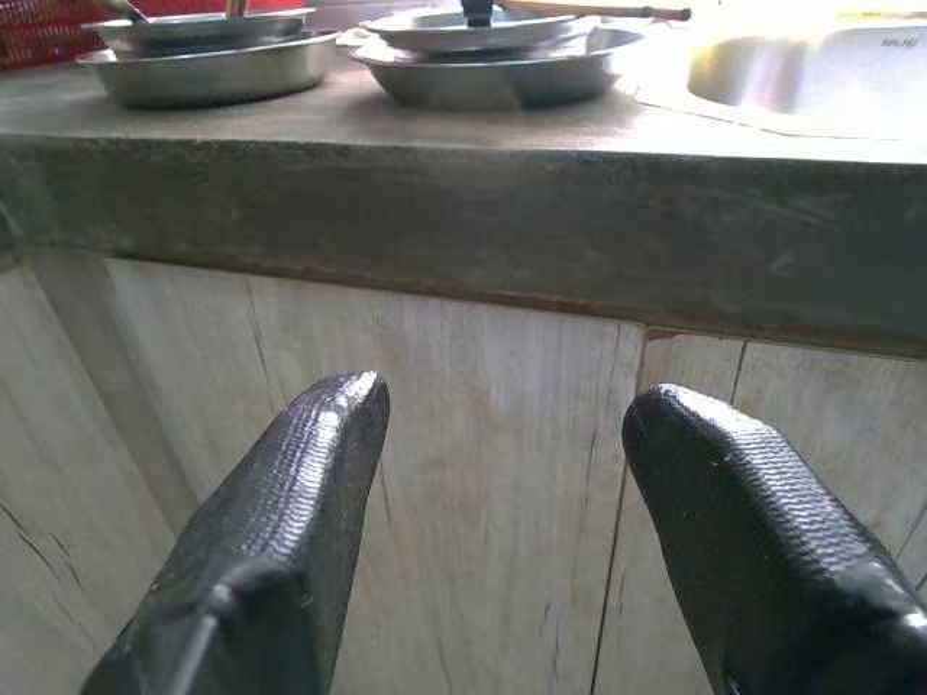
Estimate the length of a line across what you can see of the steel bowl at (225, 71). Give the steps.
Actual span ≈ 15.6 cm
Edge pixels: (104, 83), (330, 61)
Span in pixels = √((330 - 104)² + (83 - 61)²) = 227 px
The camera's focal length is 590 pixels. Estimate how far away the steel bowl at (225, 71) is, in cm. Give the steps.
Depth = focal length × actual span / span in pixels = 590 × 15.6 / 227 = 40.5 cm
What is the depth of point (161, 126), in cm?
36.0
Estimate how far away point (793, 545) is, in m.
0.06
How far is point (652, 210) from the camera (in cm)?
26.3
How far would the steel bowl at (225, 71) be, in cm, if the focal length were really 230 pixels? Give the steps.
Depth = focal length × actual span / span in pixels = 230 × 15.6 / 227 = 15.8 cm
